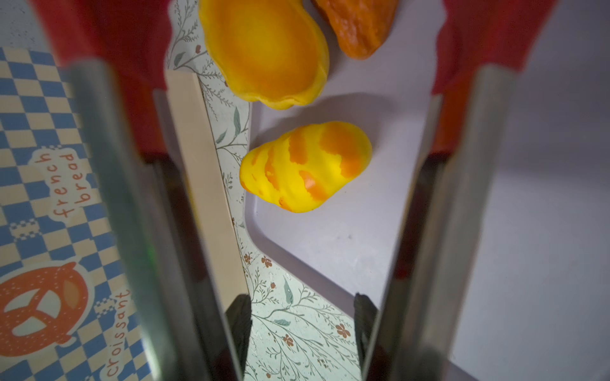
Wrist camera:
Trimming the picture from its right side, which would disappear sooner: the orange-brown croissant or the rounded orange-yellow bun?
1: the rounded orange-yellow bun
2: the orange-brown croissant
2: the orange-brown croissant
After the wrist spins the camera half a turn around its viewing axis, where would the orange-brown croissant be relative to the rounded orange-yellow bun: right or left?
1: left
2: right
1: left
